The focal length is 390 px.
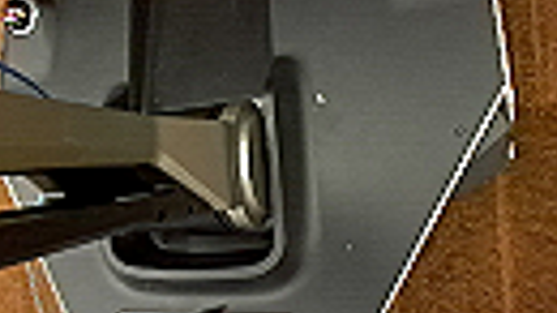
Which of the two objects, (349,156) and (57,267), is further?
(57,267)

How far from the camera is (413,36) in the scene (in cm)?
38.0

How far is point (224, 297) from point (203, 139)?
181 millimetres

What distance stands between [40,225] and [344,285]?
260mm

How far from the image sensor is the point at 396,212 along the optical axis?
1.186ft

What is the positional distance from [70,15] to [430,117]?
1.577 feet

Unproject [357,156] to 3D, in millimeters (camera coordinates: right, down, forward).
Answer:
(78, 0, 377)

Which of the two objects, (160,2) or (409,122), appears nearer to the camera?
(409,122)

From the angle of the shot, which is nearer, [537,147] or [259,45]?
[259,45]

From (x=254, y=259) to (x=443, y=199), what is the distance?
19.0cm

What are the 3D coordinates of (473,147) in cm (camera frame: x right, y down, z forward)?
(18.1, -0.8, 35.3)

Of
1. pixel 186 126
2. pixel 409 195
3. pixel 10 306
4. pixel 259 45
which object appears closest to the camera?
pixel 186 126

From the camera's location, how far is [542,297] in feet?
1.935

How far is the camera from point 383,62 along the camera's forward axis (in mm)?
384

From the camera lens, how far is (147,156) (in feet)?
0.880

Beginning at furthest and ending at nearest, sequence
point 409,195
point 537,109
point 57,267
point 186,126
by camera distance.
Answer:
point 537,109 → point 57,267 → point 409,195 → point 186,126

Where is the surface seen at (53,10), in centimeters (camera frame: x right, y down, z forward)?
(-30.6, -19.9, 53.8)

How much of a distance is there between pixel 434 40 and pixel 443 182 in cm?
13.9

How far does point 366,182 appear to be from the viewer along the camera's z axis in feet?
1.219

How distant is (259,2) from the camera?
1.465 ft

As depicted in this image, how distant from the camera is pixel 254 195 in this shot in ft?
1.165

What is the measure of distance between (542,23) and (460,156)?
0.390 m

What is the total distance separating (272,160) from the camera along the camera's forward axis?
0.383 meters
